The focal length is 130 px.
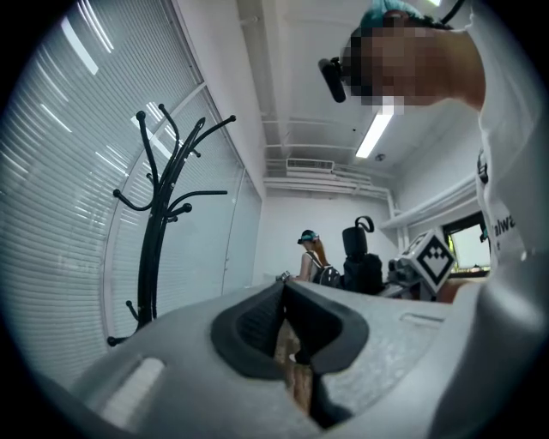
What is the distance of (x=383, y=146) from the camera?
194.6cm

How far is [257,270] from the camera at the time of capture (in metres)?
2.327

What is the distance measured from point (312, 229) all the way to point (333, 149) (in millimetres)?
1790

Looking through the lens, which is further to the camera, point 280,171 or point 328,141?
point 280,171

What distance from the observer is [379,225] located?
2638 millimetres

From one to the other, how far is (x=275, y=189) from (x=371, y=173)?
2.319m

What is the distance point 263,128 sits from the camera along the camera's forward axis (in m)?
2.241

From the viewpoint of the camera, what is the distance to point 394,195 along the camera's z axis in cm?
247.7

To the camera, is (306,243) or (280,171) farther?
(280,171)

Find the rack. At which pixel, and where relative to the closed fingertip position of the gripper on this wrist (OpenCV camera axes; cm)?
(162,213), offset (-32.8, -6.5, 18.2)

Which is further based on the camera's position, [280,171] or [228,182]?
[280,171]

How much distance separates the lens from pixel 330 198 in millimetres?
2960

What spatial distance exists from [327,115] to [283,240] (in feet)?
8.085

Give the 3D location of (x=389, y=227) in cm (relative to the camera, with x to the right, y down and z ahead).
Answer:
(270.3, 22.8, 252.4)

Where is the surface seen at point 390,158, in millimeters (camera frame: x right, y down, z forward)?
(2512, -1331, 2161)

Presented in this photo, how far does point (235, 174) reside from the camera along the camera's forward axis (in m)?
1.514

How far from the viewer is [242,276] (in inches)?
70.39

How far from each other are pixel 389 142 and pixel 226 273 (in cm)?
350.1
